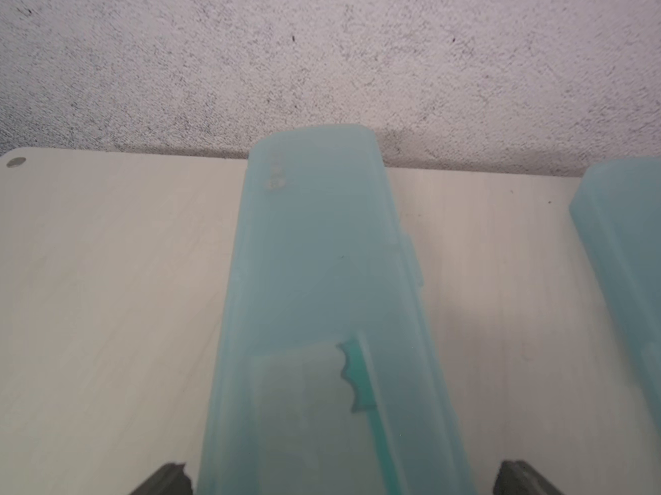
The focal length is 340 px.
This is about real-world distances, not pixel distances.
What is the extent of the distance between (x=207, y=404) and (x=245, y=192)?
0.097 meters

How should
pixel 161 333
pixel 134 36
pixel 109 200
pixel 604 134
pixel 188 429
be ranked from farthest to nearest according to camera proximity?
pixel 134 36, pixel 604 134, pixel 109 200, pixel 161 333, pixel 188 429

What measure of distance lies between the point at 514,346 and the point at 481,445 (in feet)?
0.120

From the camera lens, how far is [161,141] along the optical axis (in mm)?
364

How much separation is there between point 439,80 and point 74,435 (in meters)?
0.293

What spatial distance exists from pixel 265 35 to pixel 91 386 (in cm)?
25.0

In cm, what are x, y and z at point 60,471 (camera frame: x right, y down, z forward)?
(-9.2, 7.1, 11.5)

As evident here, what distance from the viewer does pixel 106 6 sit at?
0.286 meters

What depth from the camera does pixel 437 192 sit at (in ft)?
0.592

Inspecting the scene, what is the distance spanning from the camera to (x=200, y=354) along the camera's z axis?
0.136 metres

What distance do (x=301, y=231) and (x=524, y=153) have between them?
234 mm

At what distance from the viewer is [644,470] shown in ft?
0.299

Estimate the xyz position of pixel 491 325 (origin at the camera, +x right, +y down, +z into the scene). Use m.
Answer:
(0.063, 0.028, 0.126)

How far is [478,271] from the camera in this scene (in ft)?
0.468

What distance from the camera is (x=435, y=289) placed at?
0.459ft

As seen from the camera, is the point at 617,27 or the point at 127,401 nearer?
the point at 127,401

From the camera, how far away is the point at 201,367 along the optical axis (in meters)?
0.132

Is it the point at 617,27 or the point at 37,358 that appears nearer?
the point at 37,358

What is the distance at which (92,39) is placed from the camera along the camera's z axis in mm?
308

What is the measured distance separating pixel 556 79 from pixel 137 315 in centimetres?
30.4

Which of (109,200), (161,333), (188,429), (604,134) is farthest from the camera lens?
(604,134)

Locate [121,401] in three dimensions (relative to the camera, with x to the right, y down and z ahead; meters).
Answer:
(-0.078, 0.054, 0.128)

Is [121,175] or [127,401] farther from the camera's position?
[121,175]
